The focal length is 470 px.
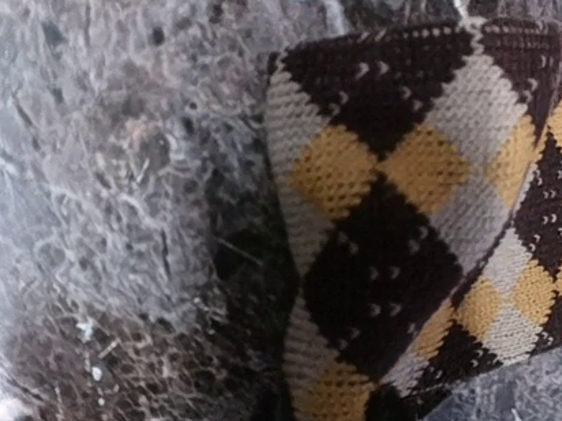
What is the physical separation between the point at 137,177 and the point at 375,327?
0.147ft

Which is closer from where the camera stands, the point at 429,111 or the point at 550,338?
the point at 429,111

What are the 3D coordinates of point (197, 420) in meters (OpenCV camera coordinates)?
(-0.017, 0.041, 0.085)

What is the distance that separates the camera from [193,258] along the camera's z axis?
0.262ft

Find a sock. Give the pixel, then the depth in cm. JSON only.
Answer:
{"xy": [444, 185], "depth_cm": 6.5}

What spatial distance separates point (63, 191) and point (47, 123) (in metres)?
0.011

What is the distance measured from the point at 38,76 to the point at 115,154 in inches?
0.72

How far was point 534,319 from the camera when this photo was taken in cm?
9.4

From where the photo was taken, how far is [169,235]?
0.078m

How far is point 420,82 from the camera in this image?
2.53 inches

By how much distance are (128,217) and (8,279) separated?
0.94 inches

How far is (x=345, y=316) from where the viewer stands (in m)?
0.067

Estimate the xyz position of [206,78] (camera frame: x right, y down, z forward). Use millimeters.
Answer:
(-13, -22, 76)

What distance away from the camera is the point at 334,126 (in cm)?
6.9

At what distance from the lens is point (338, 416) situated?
6.7 centimetres

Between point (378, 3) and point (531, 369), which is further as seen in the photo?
point (531, 369)

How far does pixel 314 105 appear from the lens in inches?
2.78

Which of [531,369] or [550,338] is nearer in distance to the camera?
[550,338]
